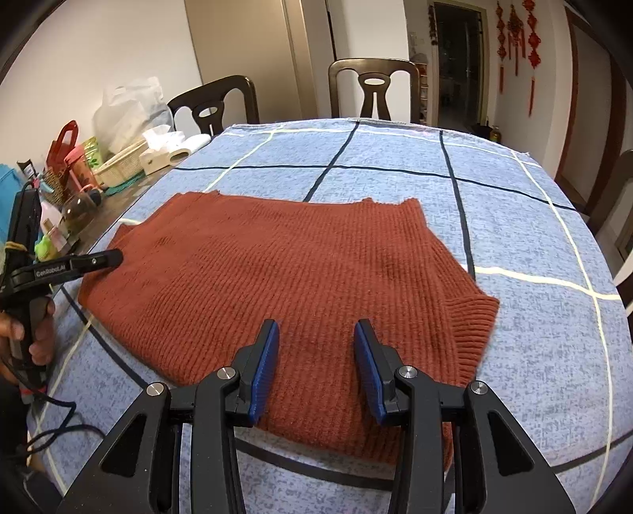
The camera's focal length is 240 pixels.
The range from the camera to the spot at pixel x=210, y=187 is 32cm.
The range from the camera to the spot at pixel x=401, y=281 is 15cm.
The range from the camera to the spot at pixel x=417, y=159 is 30cm.
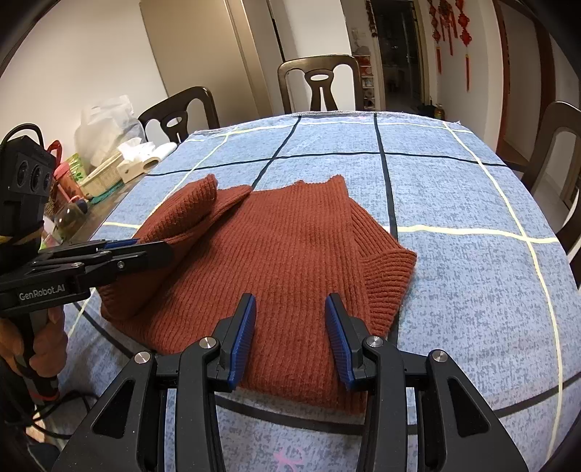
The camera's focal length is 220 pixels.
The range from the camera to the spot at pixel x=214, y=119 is 73cm.
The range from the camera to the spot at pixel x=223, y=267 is 17cm.
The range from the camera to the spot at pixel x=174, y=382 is 6cm.
